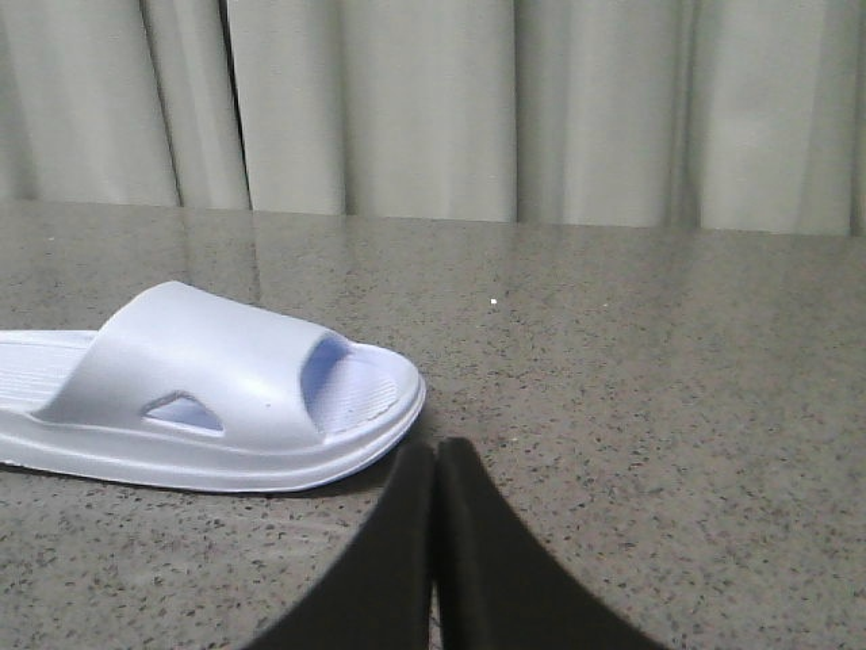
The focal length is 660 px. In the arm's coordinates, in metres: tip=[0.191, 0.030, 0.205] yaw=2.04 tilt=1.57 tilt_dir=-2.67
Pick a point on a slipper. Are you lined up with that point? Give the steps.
Slipper: at (196, 392)
Spot straight below the gripper: below the picture
Gap right in the picture ≈ -0.091 m
Gap up in the picture ≈ 0.125 m
Picture right, in the arm's axes = (cos(yaw), sin(yaw)) = (cos(2.04), sin(2.04)) = (-0.452, 0.892)
Picture up, in the arm's axes = (-sin(yaw), cos(yaw)) = (-0.892, -0.452)
Move = gap right * picture right + gap up * picture up = -0.091 * (-0.452, 0.892) + 0.125 * (-0.892, -0.452) = (-0.070, -0.138) m
Target = tip + move = (0.191, 0.030) + (-0.070, -0.138) = (0.121, -0.108) m
Distance to move = sqrt((-0.070)^2 + (-0.138)^2) = 0.155 m
Lined up (within 0.02 m)? 0.155 >= 0.02, so no
